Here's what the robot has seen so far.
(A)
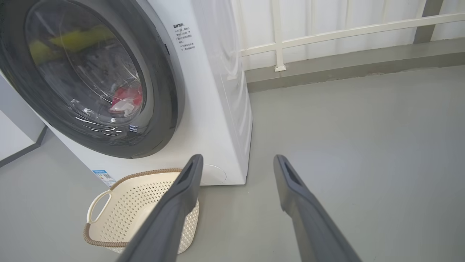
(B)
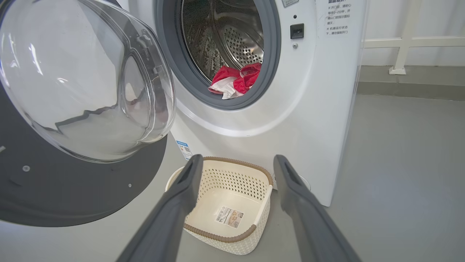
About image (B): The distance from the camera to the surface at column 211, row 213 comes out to 0.549 metres.
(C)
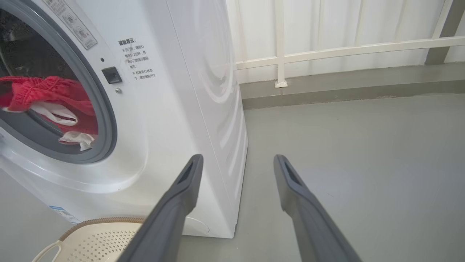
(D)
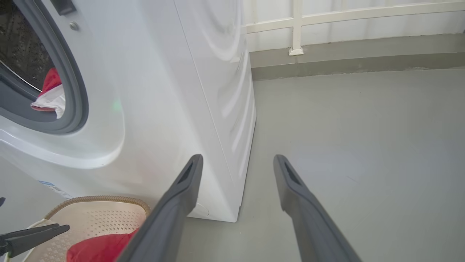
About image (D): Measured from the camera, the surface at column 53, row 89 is 0.332 metres away.
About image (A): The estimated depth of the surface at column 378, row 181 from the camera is 0.490 metres.
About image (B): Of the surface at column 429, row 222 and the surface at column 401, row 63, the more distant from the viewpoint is the surface at column 401, row 63.
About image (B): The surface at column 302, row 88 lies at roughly 0.325 metres from the camera.
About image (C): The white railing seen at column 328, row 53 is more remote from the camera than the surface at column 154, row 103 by 0.653 metres.
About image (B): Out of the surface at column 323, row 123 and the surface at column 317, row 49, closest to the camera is the surface at column 317, row 49.
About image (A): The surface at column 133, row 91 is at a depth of 0.531 metres.
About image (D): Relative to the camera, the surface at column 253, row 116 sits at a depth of 0.595 metres.
